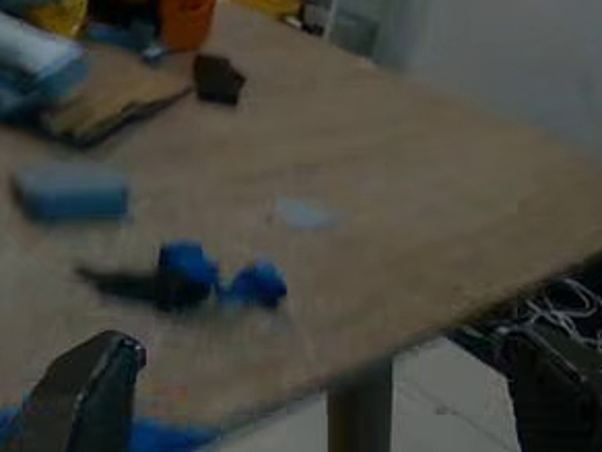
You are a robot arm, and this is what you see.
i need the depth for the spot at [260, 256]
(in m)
0.375

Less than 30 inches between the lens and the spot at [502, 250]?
Yes.

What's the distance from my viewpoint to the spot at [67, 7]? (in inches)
23.4

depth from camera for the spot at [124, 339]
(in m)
0.104

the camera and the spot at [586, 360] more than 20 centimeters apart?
No.

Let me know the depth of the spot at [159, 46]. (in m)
0.603

